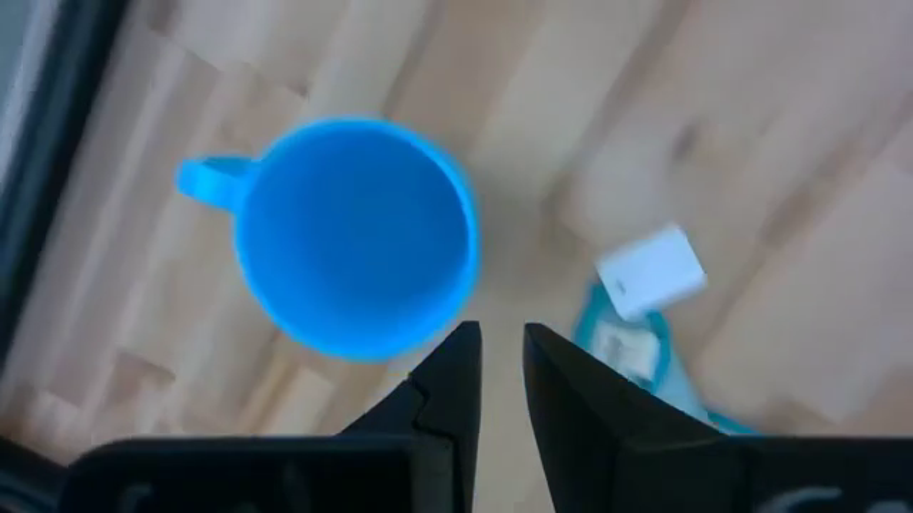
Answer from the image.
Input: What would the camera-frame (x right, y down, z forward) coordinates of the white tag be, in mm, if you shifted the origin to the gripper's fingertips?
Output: (100, -13, 158)
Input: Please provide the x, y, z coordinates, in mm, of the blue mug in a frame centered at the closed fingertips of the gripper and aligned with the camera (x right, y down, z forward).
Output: (-70, -35, 157)
